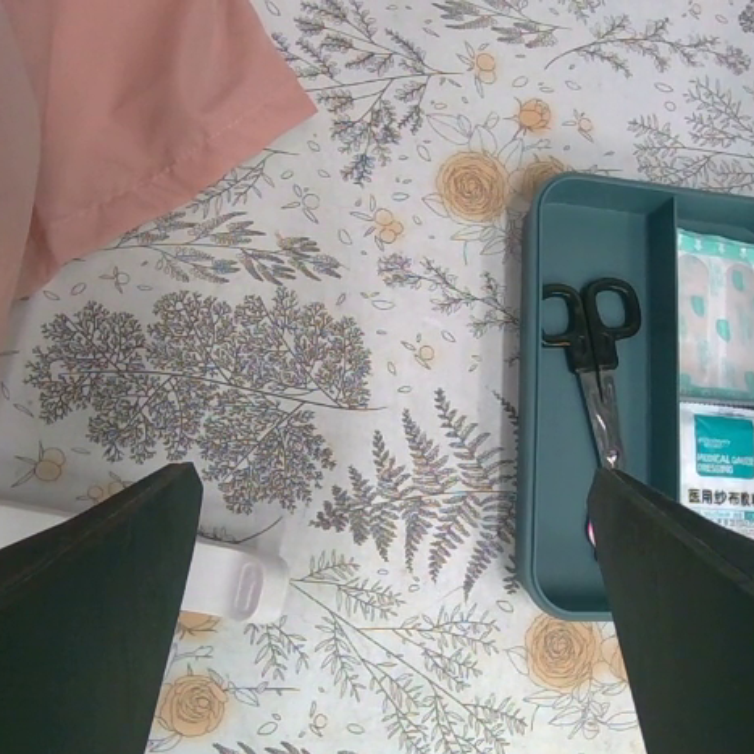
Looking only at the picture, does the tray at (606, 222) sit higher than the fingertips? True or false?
True
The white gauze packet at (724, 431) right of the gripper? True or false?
True
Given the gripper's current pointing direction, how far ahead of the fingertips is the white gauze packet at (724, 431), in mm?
~136 mm
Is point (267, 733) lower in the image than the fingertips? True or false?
True
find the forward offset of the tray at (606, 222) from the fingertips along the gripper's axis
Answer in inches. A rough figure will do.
~9 in
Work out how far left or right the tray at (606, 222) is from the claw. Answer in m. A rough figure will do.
0.11 m right
